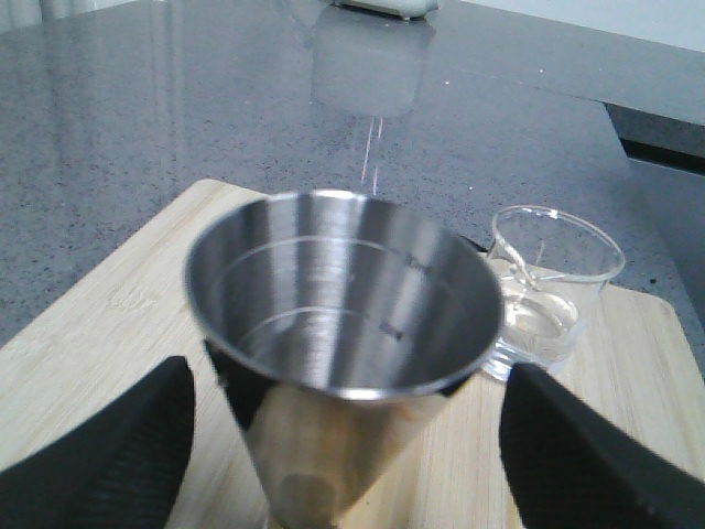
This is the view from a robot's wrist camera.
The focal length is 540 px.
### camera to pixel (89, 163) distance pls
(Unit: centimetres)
around 36.4 cm

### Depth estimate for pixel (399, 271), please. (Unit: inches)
around 4.4 in

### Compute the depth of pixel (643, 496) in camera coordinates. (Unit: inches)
around 2.7 in

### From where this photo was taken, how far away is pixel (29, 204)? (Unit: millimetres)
around 314 mm

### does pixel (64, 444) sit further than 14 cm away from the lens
no

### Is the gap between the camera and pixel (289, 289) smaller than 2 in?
no

